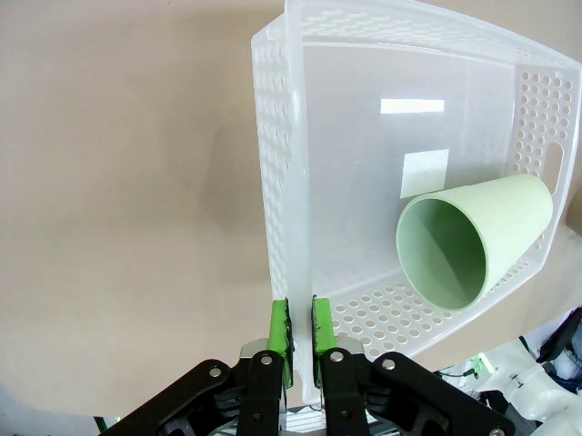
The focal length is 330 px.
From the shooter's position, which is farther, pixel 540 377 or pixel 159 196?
pixel 540 377

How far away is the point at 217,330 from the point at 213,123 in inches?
7.52

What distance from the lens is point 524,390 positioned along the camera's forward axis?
1.781 feet

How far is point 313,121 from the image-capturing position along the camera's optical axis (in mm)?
195

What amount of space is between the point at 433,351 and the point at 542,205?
26.2cm

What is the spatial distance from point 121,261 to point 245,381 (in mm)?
198

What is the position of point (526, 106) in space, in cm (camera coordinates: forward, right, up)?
(24.0, 22.2, 10.9)

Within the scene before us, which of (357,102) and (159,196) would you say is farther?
(159,196)

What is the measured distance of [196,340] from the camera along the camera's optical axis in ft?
0.984

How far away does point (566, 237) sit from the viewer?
376 mm

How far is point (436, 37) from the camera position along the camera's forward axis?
15.9 cm

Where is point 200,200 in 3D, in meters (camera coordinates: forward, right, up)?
(0.238, -0.067, 0.016)

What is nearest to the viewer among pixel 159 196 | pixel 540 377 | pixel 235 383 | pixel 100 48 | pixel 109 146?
pixel 235 383

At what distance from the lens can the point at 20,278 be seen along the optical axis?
22.9 cm

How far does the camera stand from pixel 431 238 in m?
0.249

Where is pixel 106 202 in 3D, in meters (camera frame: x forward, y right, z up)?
(0.222, -0.139, 0.015)

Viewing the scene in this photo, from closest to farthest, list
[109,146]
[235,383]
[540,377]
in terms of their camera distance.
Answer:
1. [235,383]
2. [109,146]
3. [540,377]

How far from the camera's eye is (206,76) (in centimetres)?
20.0

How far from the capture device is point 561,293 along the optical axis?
451mm

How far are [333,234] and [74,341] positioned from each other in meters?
0.280

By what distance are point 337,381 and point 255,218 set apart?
0.583 ft

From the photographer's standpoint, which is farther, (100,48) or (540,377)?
(540,377)

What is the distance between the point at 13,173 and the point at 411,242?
32.2cm
